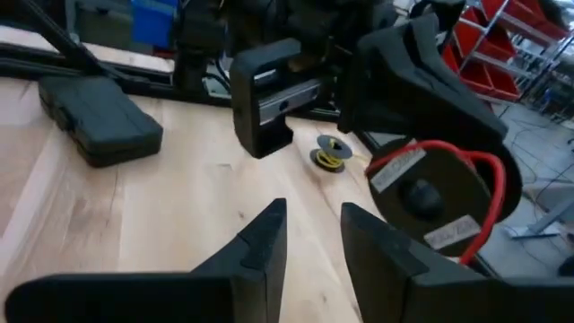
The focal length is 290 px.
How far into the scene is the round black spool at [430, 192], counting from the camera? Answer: Its depth is about 6.0 inches.
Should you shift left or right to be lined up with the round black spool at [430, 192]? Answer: Pretty sure it's right.
